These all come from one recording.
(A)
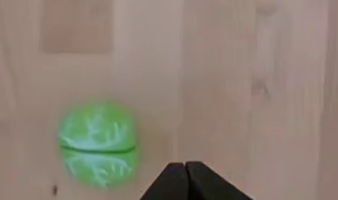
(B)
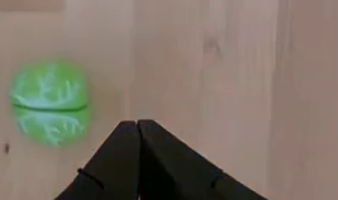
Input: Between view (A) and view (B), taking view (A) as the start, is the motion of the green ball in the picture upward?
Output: yes
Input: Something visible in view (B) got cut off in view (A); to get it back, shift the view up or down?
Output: down
